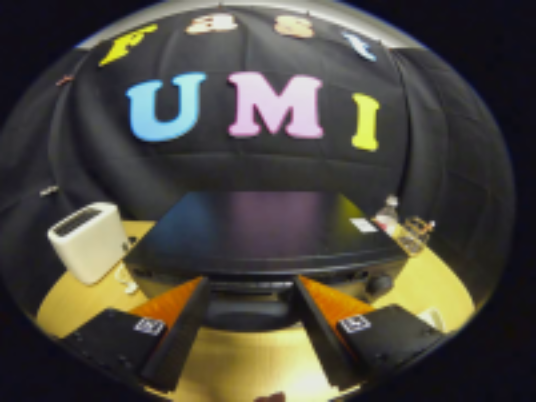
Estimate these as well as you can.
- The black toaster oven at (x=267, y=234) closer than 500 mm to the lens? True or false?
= True
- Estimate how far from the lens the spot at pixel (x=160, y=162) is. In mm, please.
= 614
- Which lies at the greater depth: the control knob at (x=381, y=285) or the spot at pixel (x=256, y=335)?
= spot at pixel (x=256, y=335)
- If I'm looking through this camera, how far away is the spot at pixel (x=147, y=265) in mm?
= 139
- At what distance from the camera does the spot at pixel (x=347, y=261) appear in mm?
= 164
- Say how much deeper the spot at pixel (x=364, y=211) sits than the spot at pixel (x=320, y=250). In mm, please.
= 678
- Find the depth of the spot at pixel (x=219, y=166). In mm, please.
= 667
